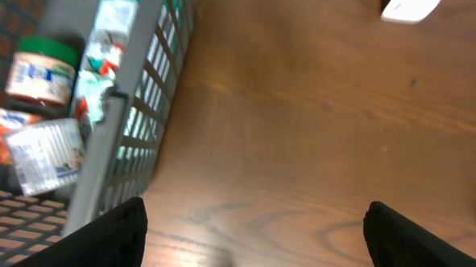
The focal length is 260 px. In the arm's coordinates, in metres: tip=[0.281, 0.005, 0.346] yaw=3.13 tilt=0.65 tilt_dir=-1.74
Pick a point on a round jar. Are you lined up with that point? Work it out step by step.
Round jar: pixel (45, 59)
Spot straight below the gripper: (233, 179)
Error right in the image ~ -0.259 m
Error up in the image ~ 0.160 m
Image right, in the arm's axes = (cos(yaw), sin(yaw)) = (cos(3.13), sin(3.13)) = (-1.000, 0.012)
Image up, in the arm's axes = (-sin(yaw), cos(yaw)) = (-0.012, -1.000)
Move = error right * image right + error up * image up = -0.259 * (-1.000, 0.012) + 0.160 * (-0.012, -1.000) = (0.257, -0.163) m
Goal = tip + move = (0.281, 0.005) + (0.257, -0.163) = (0.538, -0.158) m
Distance to move = sqrt(0.257**2 + (-0.163)**2) = 0.304 m
Lined up (within 0.02 m)? 0.304 >= 0.02, so no
